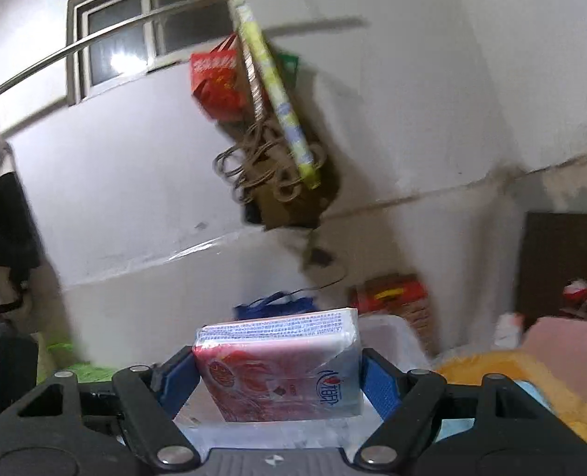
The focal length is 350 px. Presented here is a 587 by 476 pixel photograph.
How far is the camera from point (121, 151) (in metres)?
1.107

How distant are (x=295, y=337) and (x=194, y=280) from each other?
1.066 m

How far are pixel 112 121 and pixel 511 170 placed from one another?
4.937 ft

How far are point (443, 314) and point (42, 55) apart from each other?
1.966 m

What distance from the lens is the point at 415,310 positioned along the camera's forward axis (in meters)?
1.109

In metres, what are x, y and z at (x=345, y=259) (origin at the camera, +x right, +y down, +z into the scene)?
(0.171, 0.070, 1.143)

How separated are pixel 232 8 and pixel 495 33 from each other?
3.362ft

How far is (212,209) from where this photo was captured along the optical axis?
3.697 feet

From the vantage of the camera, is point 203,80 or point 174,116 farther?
point 174,116

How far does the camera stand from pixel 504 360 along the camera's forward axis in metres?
0.758

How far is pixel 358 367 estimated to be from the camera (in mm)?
121

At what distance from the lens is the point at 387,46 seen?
111.6 centimetres

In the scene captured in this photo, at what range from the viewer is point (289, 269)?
3.736 ft

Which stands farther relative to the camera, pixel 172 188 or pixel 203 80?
pixel 172 188

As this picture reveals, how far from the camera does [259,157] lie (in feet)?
2.971

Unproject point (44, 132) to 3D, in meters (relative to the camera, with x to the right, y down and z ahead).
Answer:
(-0.985, -0.456, 1.086)

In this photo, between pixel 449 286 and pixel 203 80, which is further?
pixel 449 286

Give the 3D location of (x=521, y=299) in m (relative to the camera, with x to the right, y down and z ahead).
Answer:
(0.852, 0.204, 1.074)

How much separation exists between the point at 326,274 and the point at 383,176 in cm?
38.7

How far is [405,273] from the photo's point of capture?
3.785 ft

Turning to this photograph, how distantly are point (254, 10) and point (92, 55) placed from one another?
2.341 feet
